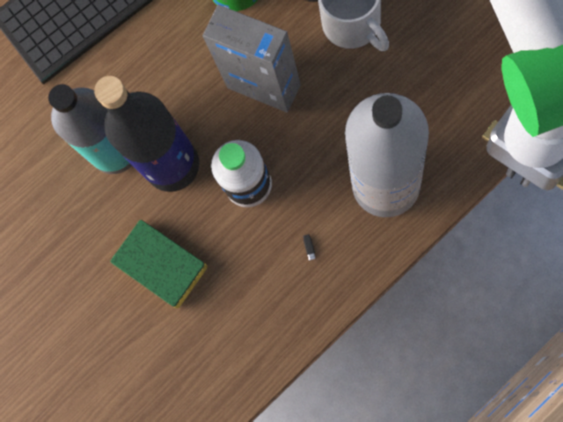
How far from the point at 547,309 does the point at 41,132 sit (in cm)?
113.0

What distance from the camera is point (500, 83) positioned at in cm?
125.4

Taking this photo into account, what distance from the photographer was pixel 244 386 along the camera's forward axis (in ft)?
3.96

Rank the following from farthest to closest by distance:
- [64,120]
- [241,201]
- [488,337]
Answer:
[488,337], [241,201], [64,120]

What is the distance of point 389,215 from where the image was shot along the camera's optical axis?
4.019ft

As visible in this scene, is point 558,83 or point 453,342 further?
point 453,342

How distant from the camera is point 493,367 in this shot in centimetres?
194.4

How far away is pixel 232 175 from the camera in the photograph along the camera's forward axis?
3.745 feet

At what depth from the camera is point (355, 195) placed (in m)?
1.22

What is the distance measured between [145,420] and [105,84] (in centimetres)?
45.5

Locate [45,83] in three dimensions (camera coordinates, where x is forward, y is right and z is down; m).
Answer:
(1.318, -0.325, -0.176)

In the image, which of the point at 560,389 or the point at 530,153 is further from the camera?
the point at 560,389

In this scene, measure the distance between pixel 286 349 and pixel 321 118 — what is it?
1.010ft

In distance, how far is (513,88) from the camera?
0.83m

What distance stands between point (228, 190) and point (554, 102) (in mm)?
486

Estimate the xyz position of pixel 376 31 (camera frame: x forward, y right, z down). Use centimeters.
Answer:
(120.8, 11.9, -22.7)

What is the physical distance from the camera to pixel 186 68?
4.280ft

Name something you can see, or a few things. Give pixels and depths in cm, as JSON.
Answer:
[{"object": "bottle", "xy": [386, 153], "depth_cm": 98.4}]
